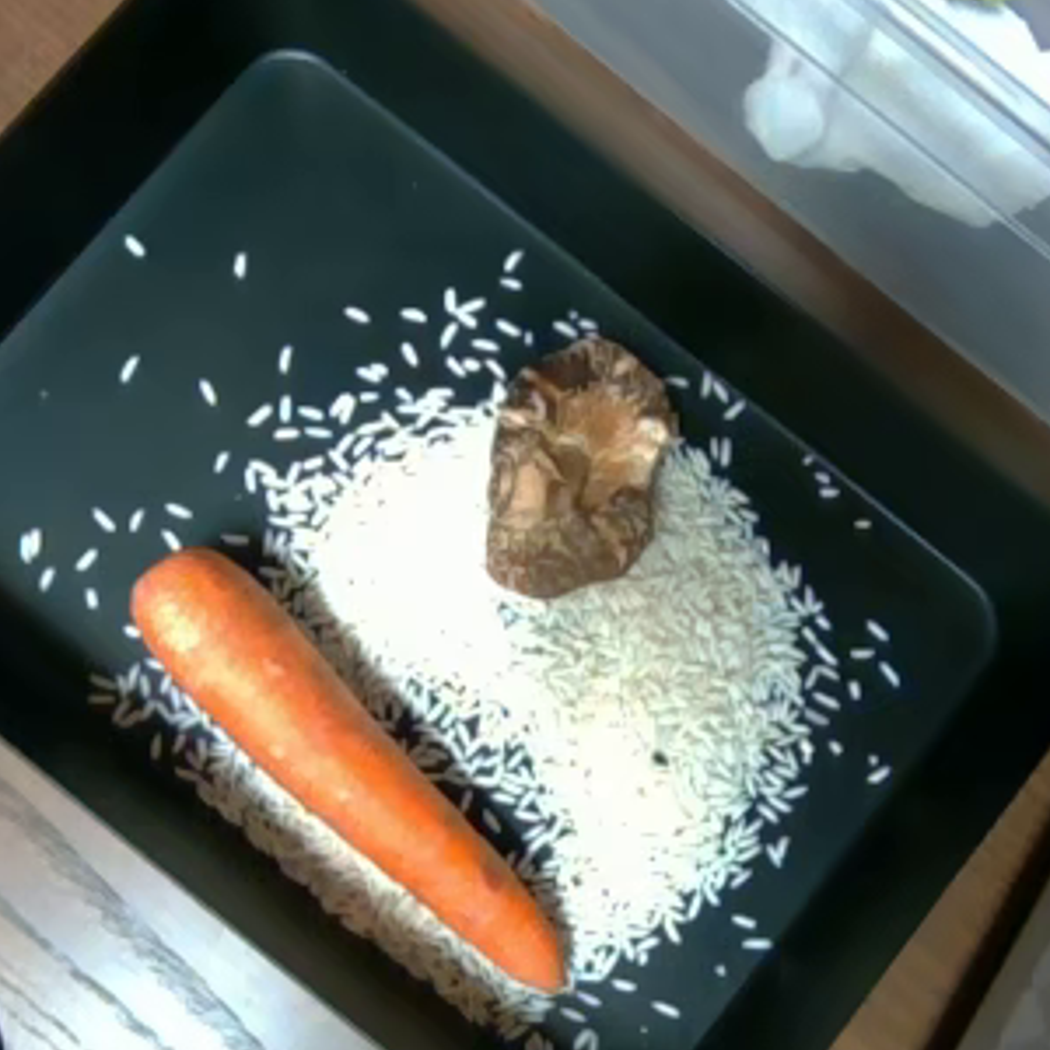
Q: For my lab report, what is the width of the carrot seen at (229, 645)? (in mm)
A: 23 millimetres.
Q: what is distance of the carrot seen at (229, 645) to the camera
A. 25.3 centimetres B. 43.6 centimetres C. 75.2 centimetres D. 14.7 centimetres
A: A.
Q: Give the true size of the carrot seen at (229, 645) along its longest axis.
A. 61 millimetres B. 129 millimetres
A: B.
